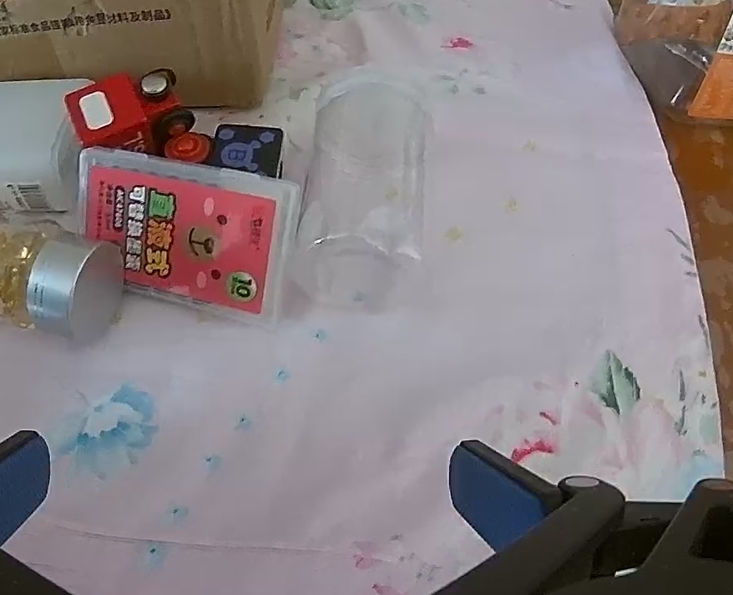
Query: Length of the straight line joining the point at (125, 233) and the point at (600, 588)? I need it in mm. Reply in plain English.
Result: The distance from the point at (125, 233) to the point at (600, 588) is 208 mm.
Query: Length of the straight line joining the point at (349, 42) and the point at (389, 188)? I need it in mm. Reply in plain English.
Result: The distance from the point at (349, 42) to the point at (389, 188) is 155 mm.
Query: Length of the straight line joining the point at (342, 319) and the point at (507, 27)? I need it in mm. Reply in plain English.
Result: The distance from the point at (342, 319) to the point at (507, 27) is 225 mm.
